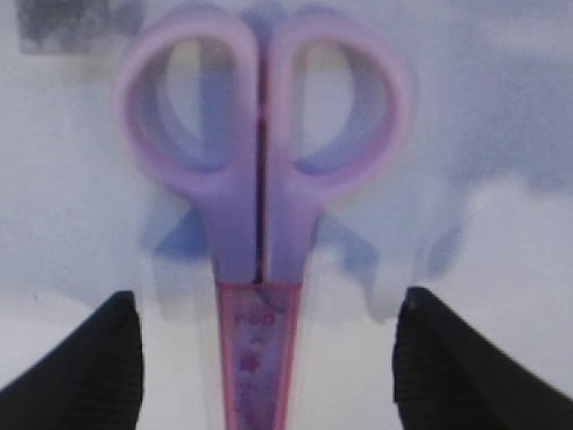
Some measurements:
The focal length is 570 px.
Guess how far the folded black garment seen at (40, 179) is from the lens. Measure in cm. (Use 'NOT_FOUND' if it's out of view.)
NOT_FOUND
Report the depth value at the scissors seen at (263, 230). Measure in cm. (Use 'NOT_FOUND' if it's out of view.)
11.5
